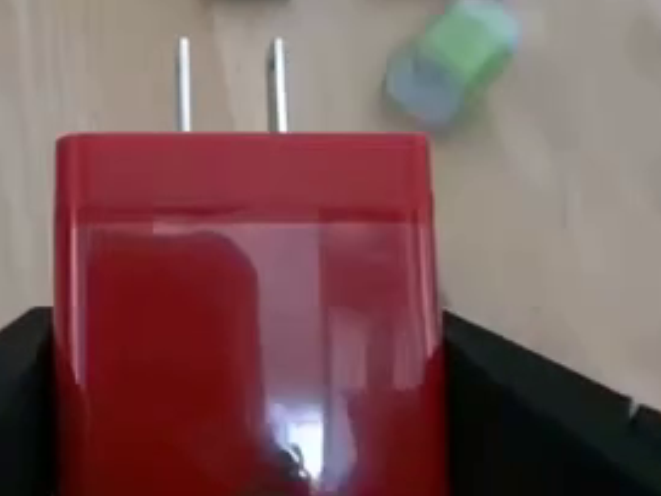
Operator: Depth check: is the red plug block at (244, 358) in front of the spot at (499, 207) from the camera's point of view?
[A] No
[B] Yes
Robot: B
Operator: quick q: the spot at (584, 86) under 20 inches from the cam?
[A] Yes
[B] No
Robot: A
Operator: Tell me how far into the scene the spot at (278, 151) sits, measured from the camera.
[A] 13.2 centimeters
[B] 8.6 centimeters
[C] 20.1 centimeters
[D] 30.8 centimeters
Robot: B
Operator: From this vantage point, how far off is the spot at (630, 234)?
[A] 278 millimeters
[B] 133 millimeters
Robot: A
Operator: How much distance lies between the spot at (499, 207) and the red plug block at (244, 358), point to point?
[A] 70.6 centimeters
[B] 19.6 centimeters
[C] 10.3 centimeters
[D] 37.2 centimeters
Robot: B
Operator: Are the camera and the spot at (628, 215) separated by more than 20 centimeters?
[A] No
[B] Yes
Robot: B
